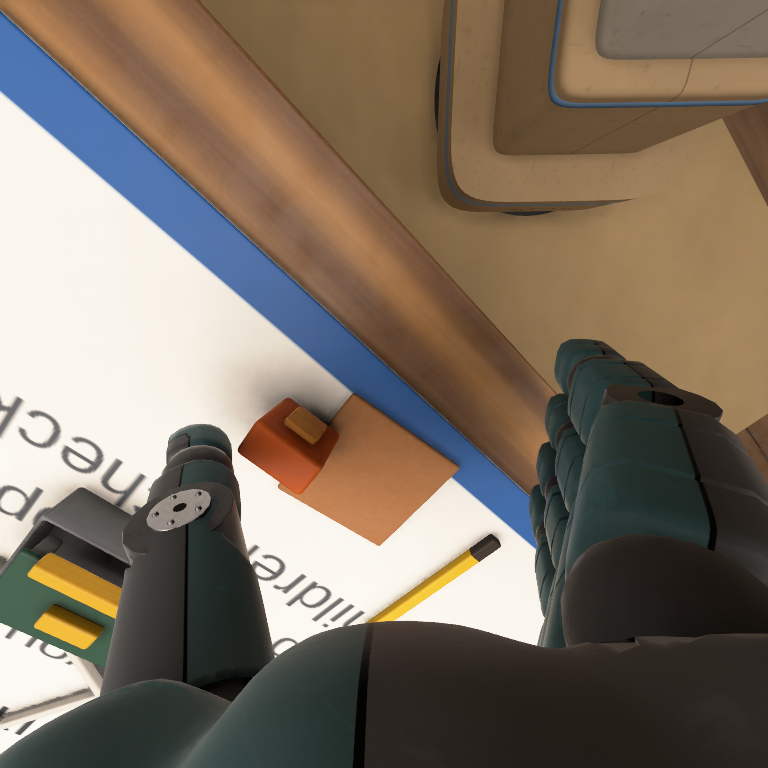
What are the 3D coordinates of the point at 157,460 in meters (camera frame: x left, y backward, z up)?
(0.161, -0.229, -0.054)

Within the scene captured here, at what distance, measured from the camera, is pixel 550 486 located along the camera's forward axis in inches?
5.94

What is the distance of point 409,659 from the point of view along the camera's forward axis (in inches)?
1.10

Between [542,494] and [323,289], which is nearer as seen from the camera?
[542,494]

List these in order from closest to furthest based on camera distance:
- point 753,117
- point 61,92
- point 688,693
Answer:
1. point 688,693
2. point 61,92
3. point 753,117

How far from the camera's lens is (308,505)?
23.9cm

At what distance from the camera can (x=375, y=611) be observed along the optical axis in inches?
11.41

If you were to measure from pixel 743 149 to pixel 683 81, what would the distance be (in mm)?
736

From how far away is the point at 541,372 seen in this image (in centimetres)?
106.1

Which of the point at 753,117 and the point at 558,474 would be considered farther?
the point at 753,117

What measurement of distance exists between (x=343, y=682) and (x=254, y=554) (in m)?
0.283

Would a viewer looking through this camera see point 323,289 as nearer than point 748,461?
No

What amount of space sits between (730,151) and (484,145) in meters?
0.727

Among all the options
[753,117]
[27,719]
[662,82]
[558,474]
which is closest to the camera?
[558,474]

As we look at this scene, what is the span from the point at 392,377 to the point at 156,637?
160 millimetres

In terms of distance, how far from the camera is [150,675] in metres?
0.063

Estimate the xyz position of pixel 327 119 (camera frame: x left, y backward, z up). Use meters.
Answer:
(0.142, -0.808, 0.662)

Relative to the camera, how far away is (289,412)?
0.195m

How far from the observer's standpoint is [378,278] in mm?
192

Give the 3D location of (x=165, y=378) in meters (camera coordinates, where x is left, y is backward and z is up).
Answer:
(0.140, -0.206, 0.004)

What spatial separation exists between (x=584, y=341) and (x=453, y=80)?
29.75 inches

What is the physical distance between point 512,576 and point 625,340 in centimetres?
104.3

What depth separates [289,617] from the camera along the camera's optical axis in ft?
0.955
